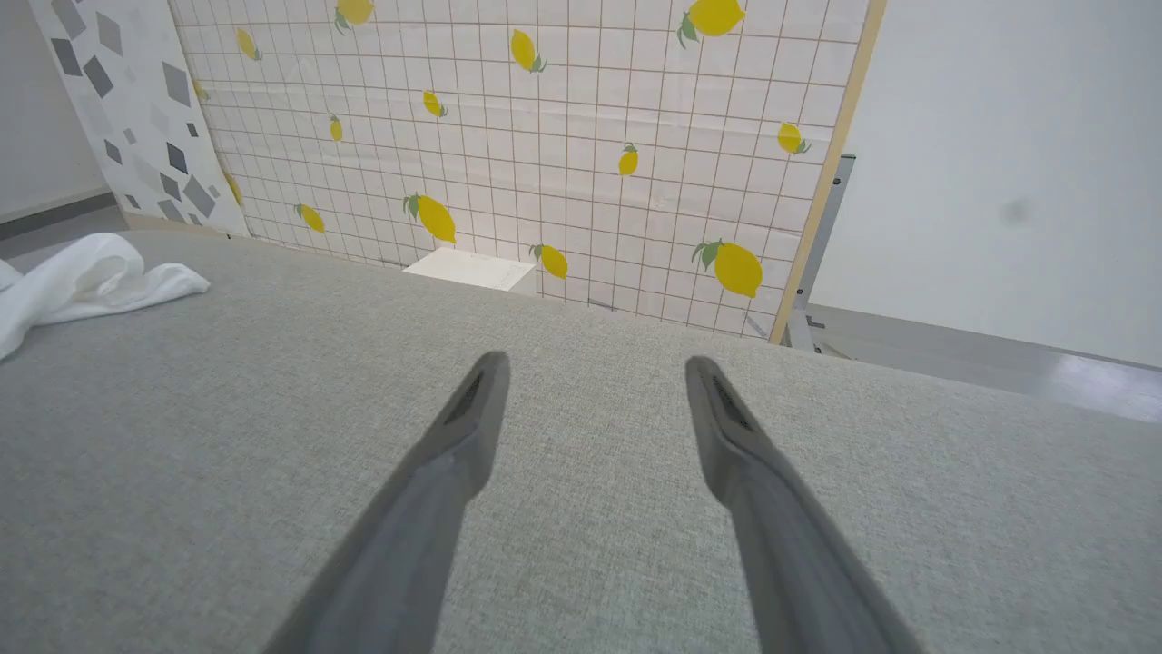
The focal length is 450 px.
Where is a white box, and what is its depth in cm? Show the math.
Pixel: (471, 269)
Edge pixels: (420, 259), (533, 279)
Apparent span = √((533 - 420)² + (279 - 259)²) = 115 px
Real span ≈ 23.5 cm
Distance from the camera = focal length × real span / apparent span = 450 × 23.5 / 115 = 92.0 cm
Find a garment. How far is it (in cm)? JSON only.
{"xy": [83, 276], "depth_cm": 25.7}
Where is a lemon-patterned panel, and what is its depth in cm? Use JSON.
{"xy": [545, 136], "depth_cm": 74.6}
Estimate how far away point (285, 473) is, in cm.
17.3
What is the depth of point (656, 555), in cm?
15.0
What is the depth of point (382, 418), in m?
0.201
